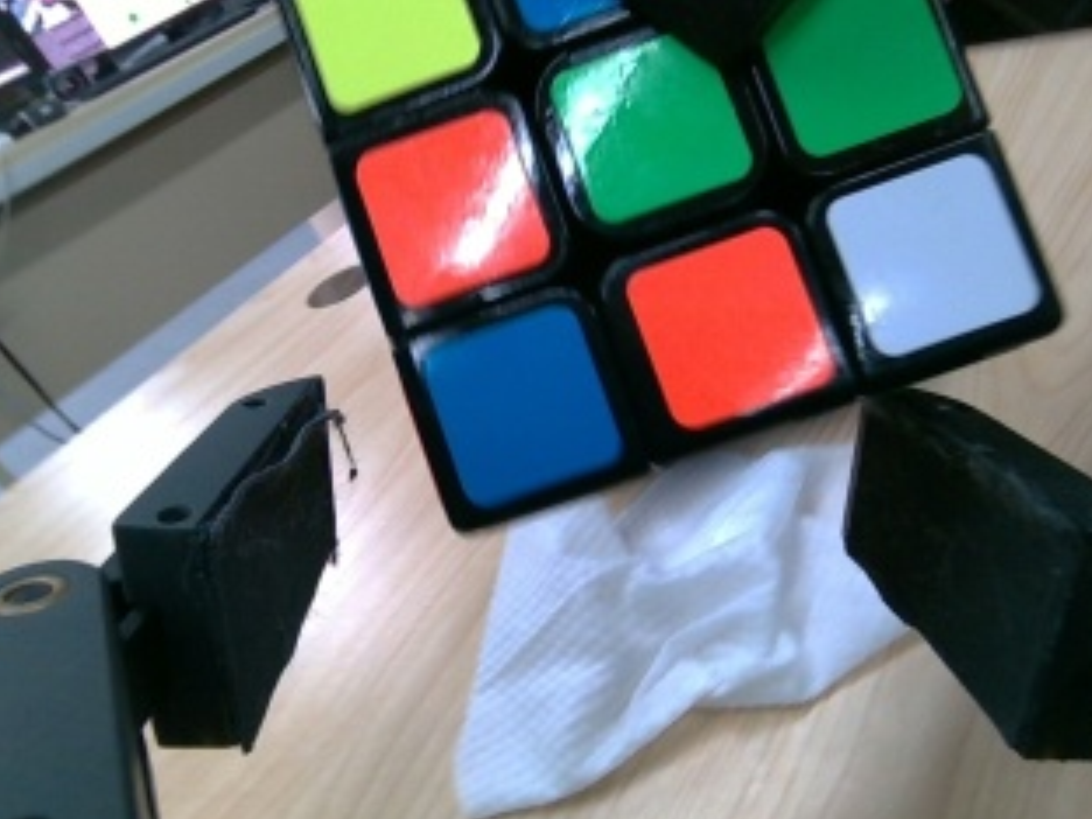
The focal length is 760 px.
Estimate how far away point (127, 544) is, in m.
0.068
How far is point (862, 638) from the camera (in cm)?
18.6
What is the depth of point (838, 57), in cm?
9.6
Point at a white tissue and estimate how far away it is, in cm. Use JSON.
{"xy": [691, 600], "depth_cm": 21.2}
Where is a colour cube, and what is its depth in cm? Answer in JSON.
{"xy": [687, 246], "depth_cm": 9.9}
